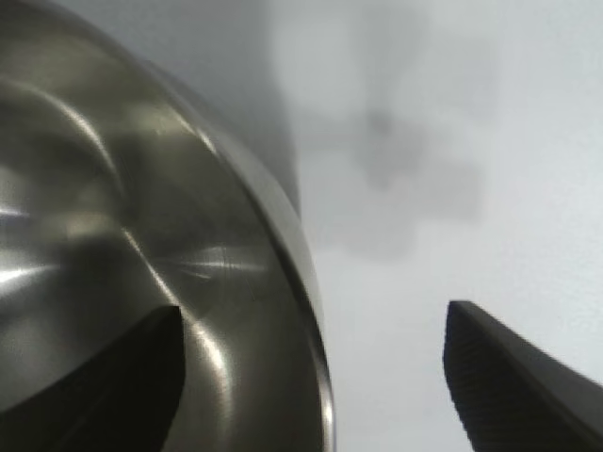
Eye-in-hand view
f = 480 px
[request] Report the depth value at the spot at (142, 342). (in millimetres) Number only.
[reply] 97
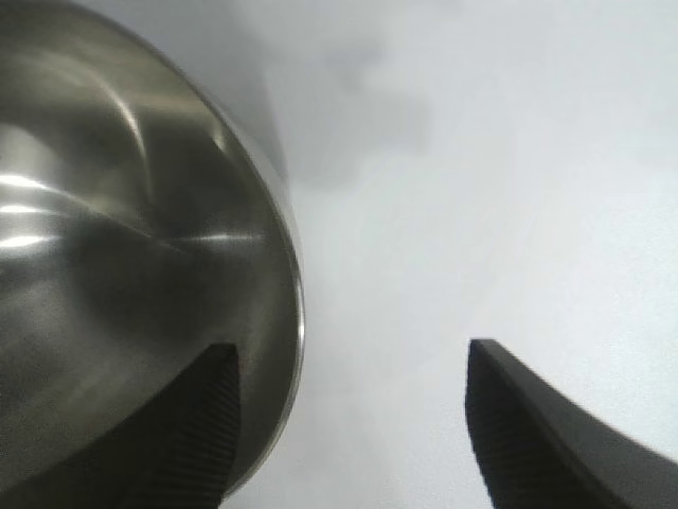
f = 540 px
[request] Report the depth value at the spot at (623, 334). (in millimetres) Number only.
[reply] 247
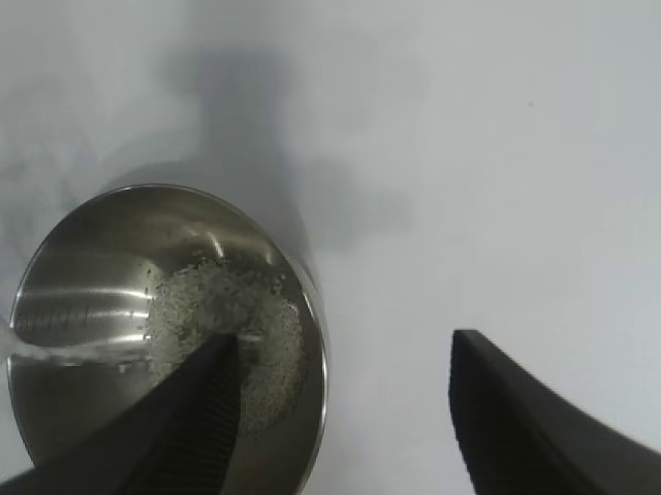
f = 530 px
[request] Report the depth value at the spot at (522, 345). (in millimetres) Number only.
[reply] 320
